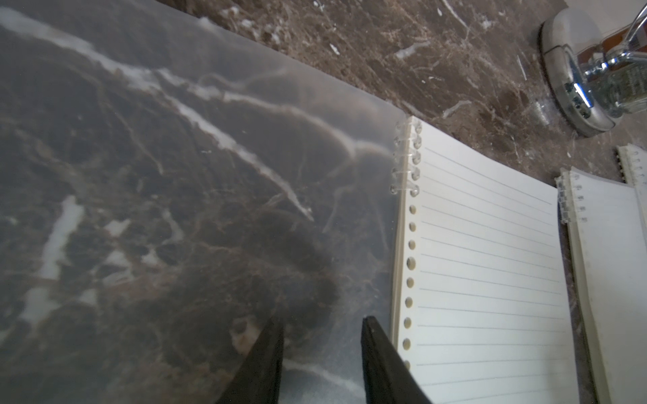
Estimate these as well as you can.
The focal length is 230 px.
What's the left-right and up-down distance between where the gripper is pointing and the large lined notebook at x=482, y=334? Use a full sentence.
To point right at the large lined notebook at x=482, y=334, I need to shift 10.3 cm right and 4.8 cm down.

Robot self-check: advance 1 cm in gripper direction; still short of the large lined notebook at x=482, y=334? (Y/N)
Y

